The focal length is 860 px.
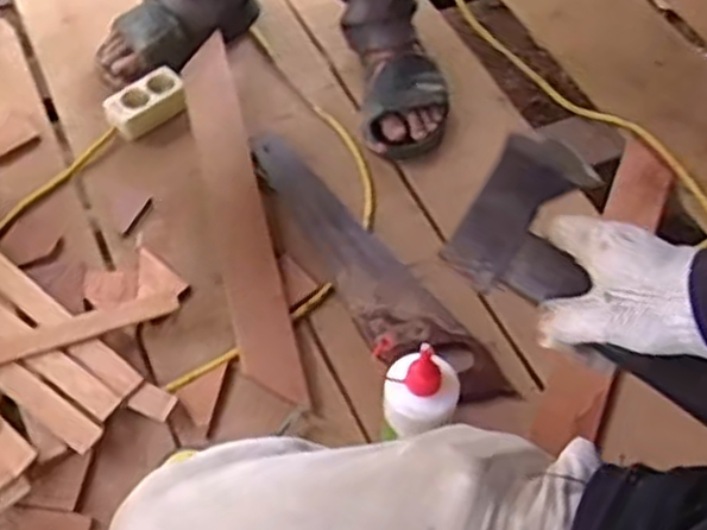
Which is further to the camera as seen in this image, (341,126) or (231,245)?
(341,126)

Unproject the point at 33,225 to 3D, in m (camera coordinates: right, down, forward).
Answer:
(-0.404, -0.050, 1.083)

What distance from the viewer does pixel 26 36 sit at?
1308 mm

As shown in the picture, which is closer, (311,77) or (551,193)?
(551,193)

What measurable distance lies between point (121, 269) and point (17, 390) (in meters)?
0.199

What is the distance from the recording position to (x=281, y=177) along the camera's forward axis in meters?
1.108

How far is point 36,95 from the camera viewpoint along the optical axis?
3.966 ft

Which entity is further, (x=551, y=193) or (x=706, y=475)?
(x=551, y=193)

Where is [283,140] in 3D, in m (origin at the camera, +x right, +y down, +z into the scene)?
(-0.094, -0.166, 1.150)

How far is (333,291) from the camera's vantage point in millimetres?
1008

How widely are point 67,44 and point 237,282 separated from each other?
504 mm

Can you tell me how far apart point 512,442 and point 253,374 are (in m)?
0.458

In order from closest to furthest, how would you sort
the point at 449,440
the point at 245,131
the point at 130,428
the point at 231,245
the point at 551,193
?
the point at 449,440, the point at 551,193, the point at 130,428, the point at 231,245, the point at 245,131

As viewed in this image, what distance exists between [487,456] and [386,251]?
22.22 inches

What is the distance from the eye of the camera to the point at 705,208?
1.095 metres

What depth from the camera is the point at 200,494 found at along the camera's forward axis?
506 mm

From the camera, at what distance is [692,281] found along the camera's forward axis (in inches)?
20.65

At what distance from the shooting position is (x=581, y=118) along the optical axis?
1191 mm

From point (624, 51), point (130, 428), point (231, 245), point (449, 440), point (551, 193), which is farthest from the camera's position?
point (624, 51)

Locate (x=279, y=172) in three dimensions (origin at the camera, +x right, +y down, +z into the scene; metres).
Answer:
(-0.095, -0.119, 1.112)

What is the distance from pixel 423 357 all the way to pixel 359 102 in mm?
540

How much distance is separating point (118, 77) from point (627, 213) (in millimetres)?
713

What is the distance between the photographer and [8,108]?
1.168 metres
